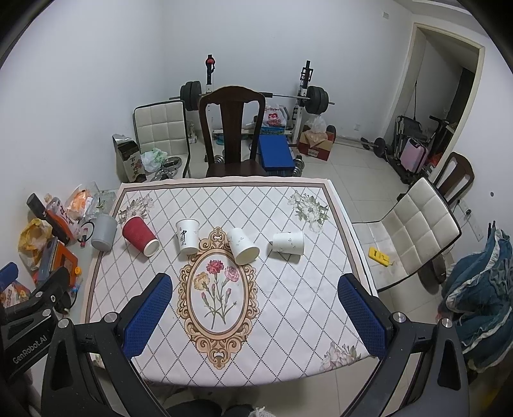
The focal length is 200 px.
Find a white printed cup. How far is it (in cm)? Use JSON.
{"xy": [289, 242], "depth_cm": 53.8}
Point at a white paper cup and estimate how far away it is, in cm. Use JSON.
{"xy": [244, 251], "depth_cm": 50.3}
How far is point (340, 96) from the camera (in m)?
2.025
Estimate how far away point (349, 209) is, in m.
1.736
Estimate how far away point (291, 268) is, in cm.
55.0
